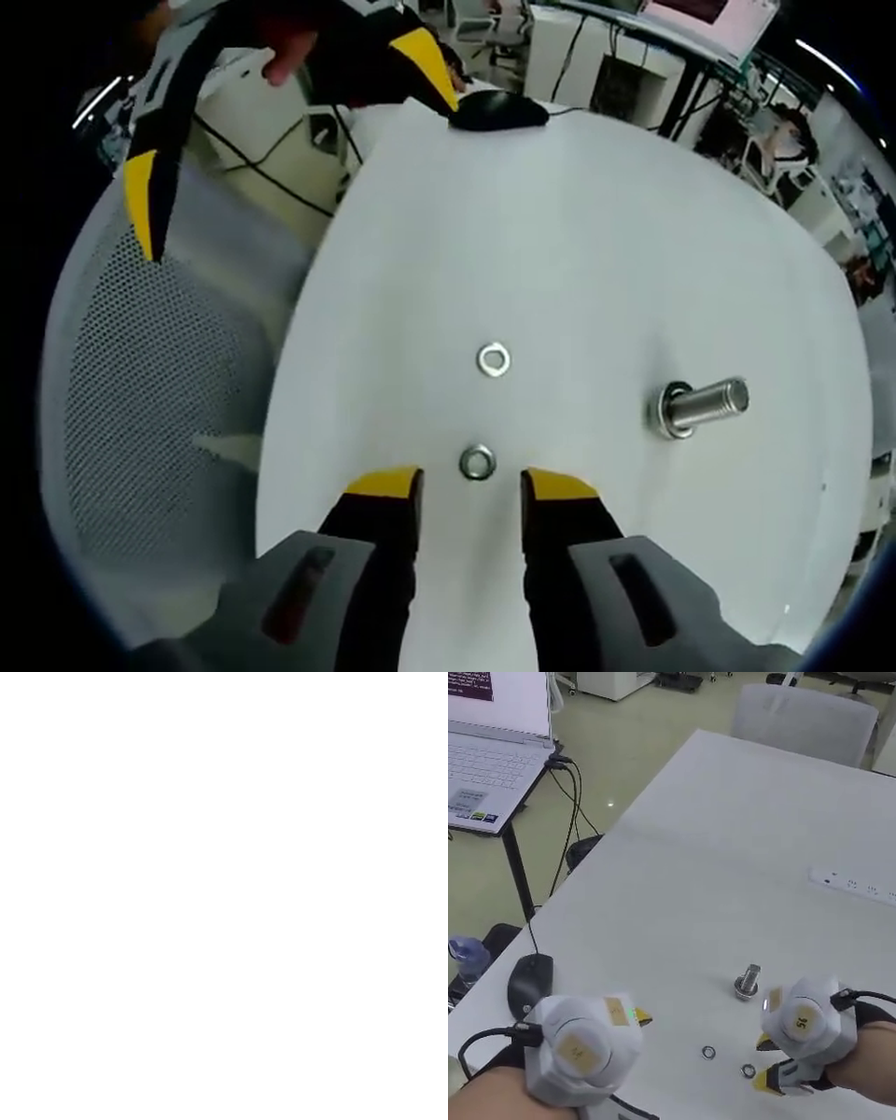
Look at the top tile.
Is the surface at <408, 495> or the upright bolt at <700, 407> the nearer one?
surface at <408, 495>
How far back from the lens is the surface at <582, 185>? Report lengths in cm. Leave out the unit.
21.9
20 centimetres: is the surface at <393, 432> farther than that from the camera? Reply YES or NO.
NO.
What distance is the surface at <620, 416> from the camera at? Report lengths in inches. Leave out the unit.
6.1
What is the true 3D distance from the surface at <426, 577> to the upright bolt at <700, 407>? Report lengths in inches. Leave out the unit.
6.7
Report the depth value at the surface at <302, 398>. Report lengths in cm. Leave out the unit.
16.2
